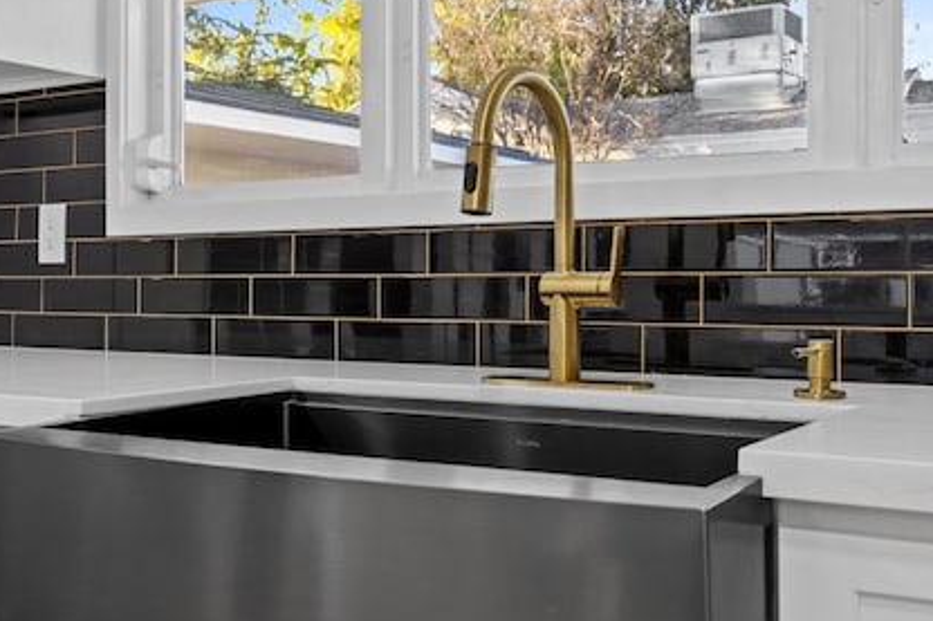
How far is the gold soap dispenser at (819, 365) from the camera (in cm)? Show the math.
Edge pixels: (819, 338), (819, 401)
Actual size ≈ 7.5 cm
Size in the image = 401 − 338 = 63 px
Focal length ≈ 1090 px
Distance from the camera = focal length × actual size / size in the image = 1090 × 7.5 / 63 = 129.8 cm
